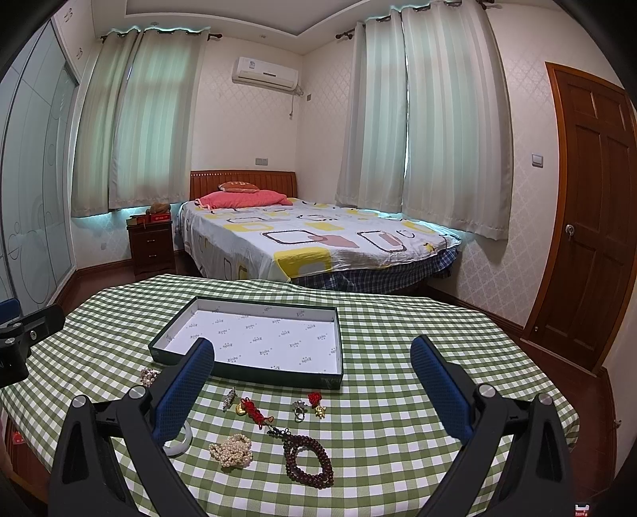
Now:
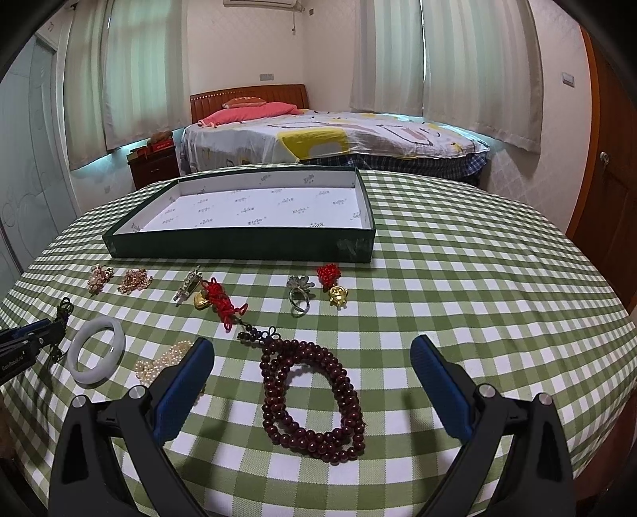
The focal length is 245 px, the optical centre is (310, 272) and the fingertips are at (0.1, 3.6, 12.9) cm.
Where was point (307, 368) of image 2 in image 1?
[305, 448]
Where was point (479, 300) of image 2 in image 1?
[405, 410]
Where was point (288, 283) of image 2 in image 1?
[292, 404]
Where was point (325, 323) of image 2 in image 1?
[313, 426]
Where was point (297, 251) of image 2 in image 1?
[294, 379]
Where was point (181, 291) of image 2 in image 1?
[225, 403]
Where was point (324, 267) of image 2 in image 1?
[312, 393]
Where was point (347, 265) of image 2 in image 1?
[325, 391]
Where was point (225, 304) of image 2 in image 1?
[258, 415]
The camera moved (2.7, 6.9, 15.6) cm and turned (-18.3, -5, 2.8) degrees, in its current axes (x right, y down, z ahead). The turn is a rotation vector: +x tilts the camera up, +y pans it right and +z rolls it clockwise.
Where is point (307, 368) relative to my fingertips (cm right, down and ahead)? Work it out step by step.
Same point in image 1: (305, 448)
Lens distortion: noticeable, but triangulation still works here
Corrected for the turn = (305, 448) rotated by (18.3, 5, -2.8) degrees = (331, 349)
Disparity in x = 331 - 307 = 24 px
Pixels from centre = 331 - 310 = 21 px
Depth = (focal length * move right - pixels from centre * move ahead) / disparity = (245 * 2.7 - 21 * 15.6) / 24 = (661.5 - 327.6) / 24 = 333.9 / 24 = 13.9 cm
Right of the camera ≈ -0.2 cm
Down from the camera ≈ 5.8 cm
From the fingertips = (right, down, depth) - fingertips = (-0.2, 5.8, 13.9) - (0.1, 3.6, 12.9) = (-0.3, 2.2, 1.0) cm
Between the fingers? no
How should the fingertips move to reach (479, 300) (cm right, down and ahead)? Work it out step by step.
Same point in image 1: (405, 410)
Lens distortion: too large to triangulate
Estimated depth ≈ 17.5 cm
Right of the camera ≈ 14.6 cm
Down from the camera ≈ 2.4 cm
From the fingertips = (right, down, depth) - fingertips = (14.6, 2.4, 17.5) - (0.1, 3.6, 12.9) = (14.5, -1.2, 4.6) cm
Between the fingers? no
